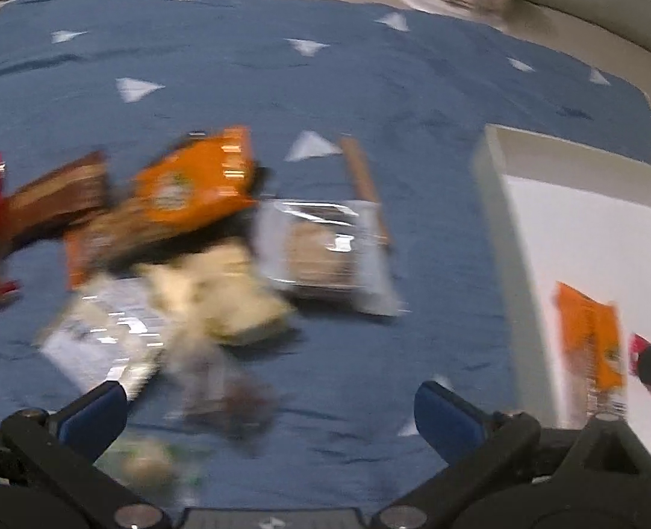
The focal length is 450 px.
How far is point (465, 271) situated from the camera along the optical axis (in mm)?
321

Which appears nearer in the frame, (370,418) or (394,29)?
(370,418)

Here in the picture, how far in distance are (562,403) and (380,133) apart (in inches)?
10.45

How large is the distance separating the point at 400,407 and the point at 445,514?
20.0 centimetres

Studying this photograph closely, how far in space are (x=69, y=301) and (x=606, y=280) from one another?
1.359ft

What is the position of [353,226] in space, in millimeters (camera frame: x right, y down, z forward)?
(18, -25, 293)

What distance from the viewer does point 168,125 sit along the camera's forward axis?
0.343 meters

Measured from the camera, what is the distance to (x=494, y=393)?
0.272 m

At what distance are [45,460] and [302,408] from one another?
0.188 metres

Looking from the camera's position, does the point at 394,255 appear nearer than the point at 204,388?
No

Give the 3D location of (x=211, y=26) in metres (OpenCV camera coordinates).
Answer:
(-0.118, -0.264, 0.434)

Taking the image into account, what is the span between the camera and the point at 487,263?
1.079 feet

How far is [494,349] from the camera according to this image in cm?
29.0

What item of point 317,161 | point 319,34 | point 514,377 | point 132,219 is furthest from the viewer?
point 319,34

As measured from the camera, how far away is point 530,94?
46.8 centimetres

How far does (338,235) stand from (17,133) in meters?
0.280

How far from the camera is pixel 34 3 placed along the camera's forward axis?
1.324ft

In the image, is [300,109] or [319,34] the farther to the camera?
[319,34]

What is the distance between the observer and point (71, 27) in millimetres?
386

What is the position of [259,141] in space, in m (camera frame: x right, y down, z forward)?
(-0.053, -0.100, 0.355)

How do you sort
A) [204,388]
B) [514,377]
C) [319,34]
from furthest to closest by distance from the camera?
[319,34] → [514,377] → [204,388]

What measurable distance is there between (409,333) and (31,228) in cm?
25.8

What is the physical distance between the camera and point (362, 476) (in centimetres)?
22.9
